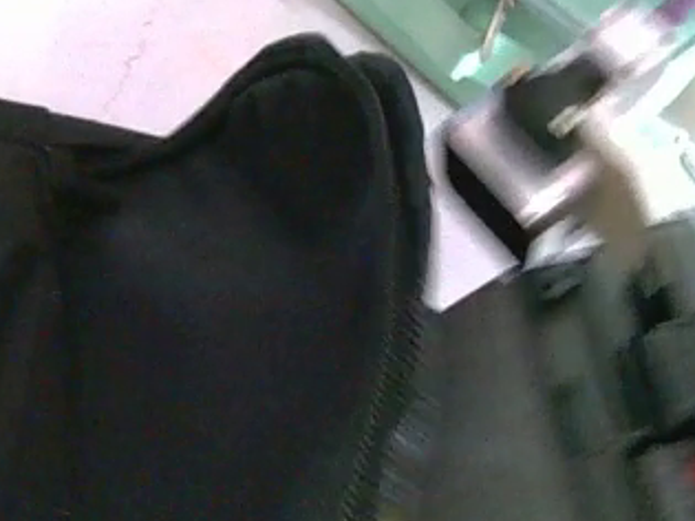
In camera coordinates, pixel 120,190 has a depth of 31.8 cm.
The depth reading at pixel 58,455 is 26.6 cm.
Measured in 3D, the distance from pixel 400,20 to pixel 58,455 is 34.6 cm.
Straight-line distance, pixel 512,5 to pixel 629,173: 30.2 cm.
